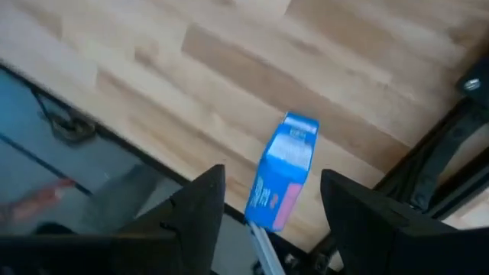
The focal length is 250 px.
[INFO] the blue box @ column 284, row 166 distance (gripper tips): 98 millimeters
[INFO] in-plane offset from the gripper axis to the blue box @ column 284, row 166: 19 millimeters right, then 39 millimeters down
